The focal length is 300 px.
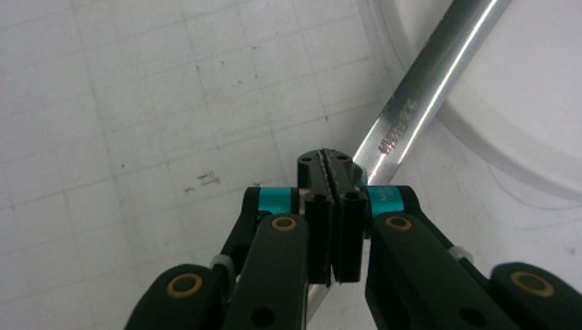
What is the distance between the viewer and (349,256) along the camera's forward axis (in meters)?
0.07

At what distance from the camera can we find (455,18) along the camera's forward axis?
4.12 inches

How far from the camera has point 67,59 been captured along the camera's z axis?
0.13 m

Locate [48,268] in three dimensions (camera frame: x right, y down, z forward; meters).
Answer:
(-0.105, 0.045, 0.129)

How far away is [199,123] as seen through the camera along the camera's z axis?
12.8cm

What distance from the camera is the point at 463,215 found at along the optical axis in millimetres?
121

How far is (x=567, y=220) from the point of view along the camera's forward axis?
0.389 feet

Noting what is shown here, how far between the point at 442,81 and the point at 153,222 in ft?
0.42

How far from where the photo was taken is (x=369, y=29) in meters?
0.13

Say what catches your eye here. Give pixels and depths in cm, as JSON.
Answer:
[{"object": "ladle", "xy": [439, 76], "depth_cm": 10.6}]

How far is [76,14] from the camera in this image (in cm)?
13.3

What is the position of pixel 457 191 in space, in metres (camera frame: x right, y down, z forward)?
(0.068, 0.011, 0.121)

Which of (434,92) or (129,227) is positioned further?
(129,227)

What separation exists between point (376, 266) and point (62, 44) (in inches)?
6.22

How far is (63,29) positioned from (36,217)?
3.33 inches

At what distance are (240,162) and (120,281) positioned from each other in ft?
0.24

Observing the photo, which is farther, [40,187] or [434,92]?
[40,187]
